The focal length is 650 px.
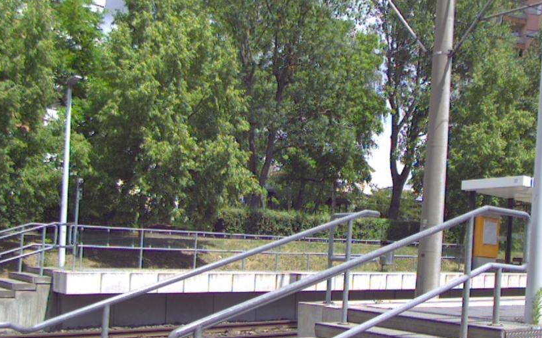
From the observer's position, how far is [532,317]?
211 inches

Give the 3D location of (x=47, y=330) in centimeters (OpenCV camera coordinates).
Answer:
(-386, 266, 1076)

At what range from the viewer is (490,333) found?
4.87m

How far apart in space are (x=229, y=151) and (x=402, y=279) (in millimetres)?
7504

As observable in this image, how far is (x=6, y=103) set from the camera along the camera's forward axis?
721 inches

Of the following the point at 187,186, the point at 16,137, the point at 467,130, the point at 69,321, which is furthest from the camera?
the point at 467,130

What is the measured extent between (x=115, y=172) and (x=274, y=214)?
10445 millimetres

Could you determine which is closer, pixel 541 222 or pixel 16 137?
pixel 541 222

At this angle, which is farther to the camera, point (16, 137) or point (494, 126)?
point (494, 126)

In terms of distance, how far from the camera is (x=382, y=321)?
17.8ft

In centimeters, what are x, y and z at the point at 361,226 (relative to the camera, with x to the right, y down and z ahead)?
(529, 331, 3833)

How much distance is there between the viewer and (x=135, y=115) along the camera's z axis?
22248mm

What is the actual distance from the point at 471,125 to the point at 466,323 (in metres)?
33.4

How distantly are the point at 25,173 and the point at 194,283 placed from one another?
882 centimetres

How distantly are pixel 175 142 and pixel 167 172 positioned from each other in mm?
2099

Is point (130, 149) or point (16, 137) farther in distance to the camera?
point (130, 149)

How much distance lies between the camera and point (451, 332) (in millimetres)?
5159

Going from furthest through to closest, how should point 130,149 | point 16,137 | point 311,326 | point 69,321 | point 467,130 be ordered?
point 467,130, point 130,149, point 16,137, point 69,321, point 311,326

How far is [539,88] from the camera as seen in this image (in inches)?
221

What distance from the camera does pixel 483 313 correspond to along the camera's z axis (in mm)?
5592

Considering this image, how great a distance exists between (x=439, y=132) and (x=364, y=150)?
45.5 meters

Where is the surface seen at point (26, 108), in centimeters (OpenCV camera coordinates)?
(-765, -179, 2032)

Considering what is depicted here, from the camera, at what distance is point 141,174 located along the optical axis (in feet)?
69.8
